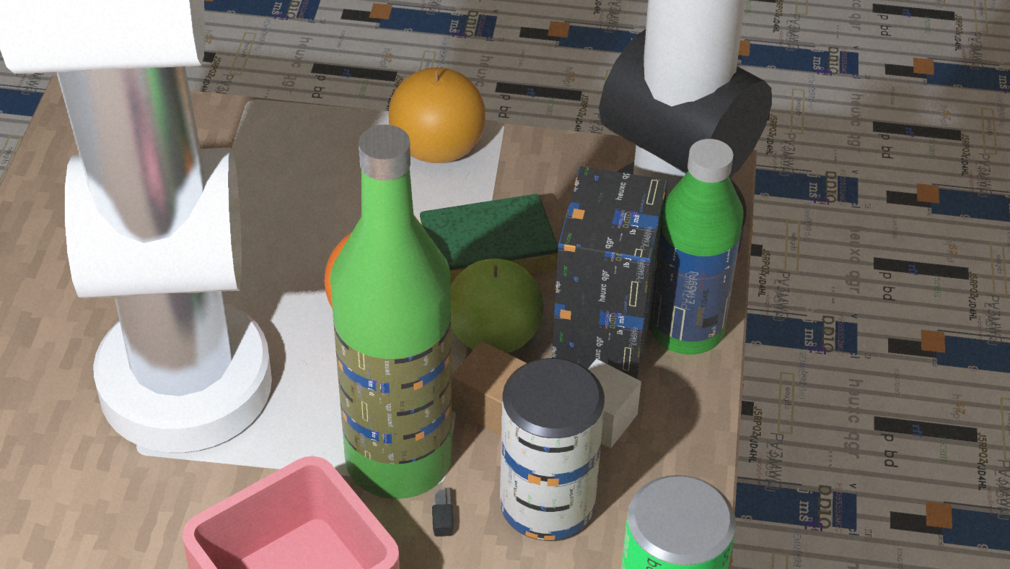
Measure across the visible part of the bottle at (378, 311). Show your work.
True size ≈ 7.4 cm
Edge pixels: (333, 312), (450, 310)
Size in the image = √((450 - 333)² + (312 - 310)²) = 117 px
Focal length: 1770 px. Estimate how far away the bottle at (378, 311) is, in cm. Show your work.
Depth = focal length · true size / size in the image = 1770 · 7.4 / 117 = 111.9 cm
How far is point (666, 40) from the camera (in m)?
1.23
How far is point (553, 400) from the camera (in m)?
1.14
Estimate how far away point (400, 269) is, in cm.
108.3
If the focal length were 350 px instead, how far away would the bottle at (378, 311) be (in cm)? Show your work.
Depth = focal length · true size / size in the image = 350 · 7.4 / 117 = 22.1 cm
